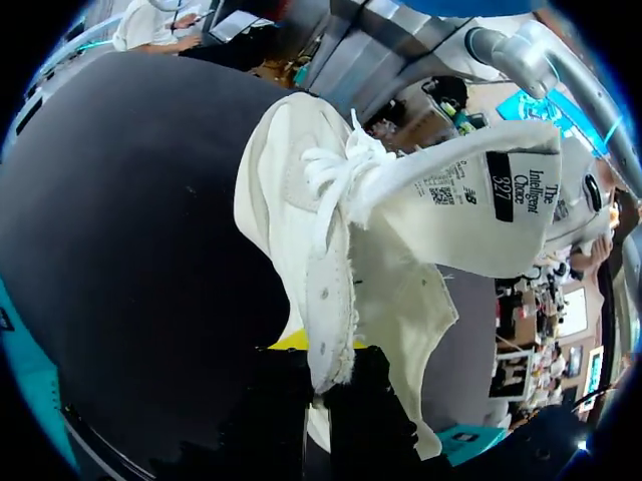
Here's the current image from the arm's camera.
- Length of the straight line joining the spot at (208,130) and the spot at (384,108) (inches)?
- It's about 88.6 inches.
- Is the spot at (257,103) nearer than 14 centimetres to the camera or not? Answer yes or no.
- no
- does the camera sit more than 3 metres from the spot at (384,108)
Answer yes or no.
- no
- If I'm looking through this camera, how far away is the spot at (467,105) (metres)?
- I'd estimate 1.472 metres.
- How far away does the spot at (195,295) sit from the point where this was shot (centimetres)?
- Roughly 19.5 centimetres from the viewpoint.
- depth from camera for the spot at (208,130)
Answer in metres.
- I'd estimate 0.266 metres.
